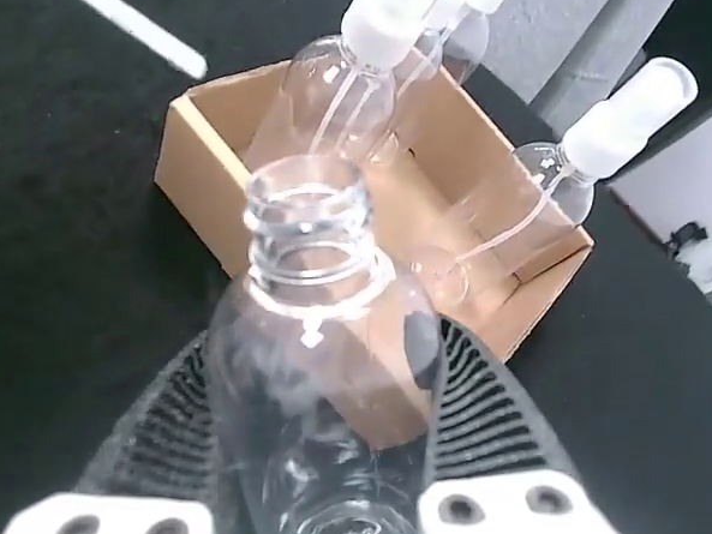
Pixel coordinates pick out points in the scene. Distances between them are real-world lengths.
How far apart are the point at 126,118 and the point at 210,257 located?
0.081 meters

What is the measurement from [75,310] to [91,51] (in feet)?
0.453

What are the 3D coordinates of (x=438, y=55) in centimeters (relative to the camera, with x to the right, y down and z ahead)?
(3.7, -9.5, 24.4)

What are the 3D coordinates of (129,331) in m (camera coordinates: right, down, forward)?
(-0.087, 0.025, 0.210)

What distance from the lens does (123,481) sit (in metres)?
0.083

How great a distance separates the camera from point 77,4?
0.905 ft

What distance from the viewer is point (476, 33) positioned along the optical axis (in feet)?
0.815

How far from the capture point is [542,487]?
0.267 feet

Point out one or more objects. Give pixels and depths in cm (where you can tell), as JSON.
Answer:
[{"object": "uncapped clear bottle", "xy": [318, 336]}, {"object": "box", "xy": [205, 179], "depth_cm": 21.1}]

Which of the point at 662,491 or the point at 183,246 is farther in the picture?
the point at 662,491

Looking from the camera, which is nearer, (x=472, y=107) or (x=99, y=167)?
(x=99, y=167)

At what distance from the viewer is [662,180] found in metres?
1.534

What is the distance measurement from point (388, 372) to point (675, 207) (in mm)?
1682

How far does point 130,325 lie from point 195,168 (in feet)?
0.216

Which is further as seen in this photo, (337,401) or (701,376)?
(701,376)

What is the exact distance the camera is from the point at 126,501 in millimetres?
79

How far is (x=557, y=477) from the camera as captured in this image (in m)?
0.083

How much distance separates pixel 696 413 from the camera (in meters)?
0.339
